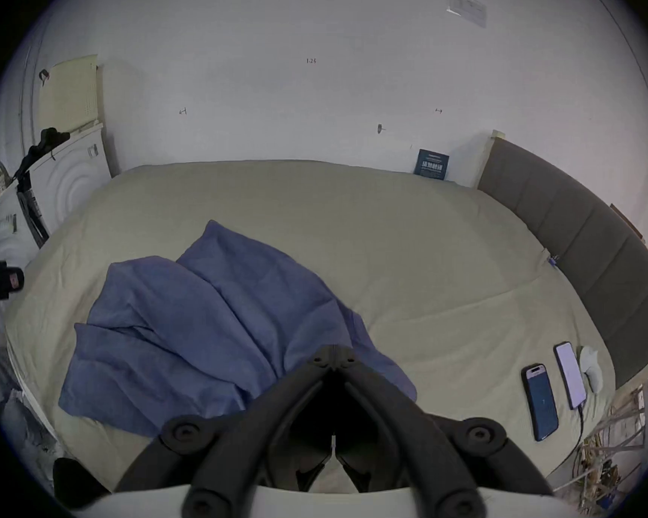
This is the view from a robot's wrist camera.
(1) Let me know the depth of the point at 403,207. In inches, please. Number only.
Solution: 24.4
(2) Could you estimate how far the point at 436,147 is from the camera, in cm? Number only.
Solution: 88.0
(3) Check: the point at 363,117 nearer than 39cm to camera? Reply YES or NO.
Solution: NO.
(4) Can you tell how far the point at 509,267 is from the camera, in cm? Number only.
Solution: 42.4
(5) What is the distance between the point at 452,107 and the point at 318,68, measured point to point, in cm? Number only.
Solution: 65.1
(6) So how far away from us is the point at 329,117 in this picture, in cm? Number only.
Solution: 82.6
